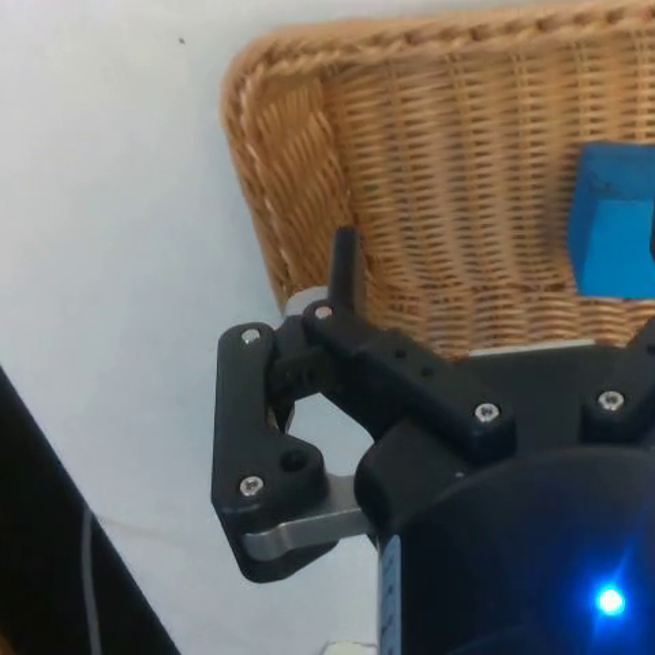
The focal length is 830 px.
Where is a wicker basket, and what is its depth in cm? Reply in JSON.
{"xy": [433, 135], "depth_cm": 37.5}
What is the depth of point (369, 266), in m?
0.43
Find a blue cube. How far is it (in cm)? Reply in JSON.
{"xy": [620, 176], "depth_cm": 34.9}
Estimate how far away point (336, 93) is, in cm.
36.7
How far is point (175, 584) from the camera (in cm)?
65.3
